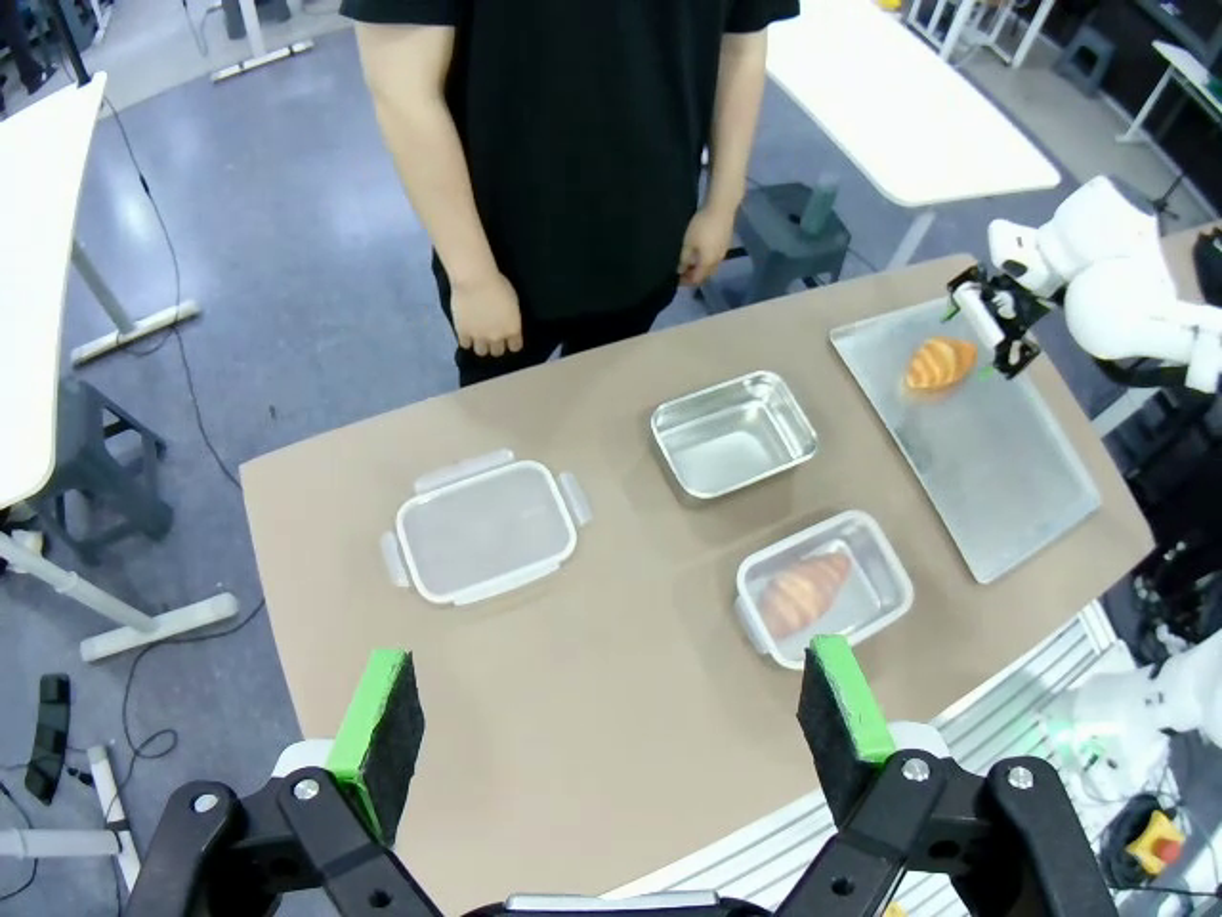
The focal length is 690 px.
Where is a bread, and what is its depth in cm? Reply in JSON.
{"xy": [938, 365], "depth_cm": 89.4}
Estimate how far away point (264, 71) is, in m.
2.520
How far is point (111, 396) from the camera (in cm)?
176.6
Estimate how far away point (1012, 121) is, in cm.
302.5
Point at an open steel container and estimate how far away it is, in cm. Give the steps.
Pixel: (736, 434)
Opposite edges: (666, 460), (799, 407)
Size in the image = √((799 − 666)² + (460 − 407)²) = 143 px
Actual size ≈ 17.7 cm
Depth = focal length × actual size ÷ size in the image = 690 × 17.7 ÷ 143 = 85.4 cm
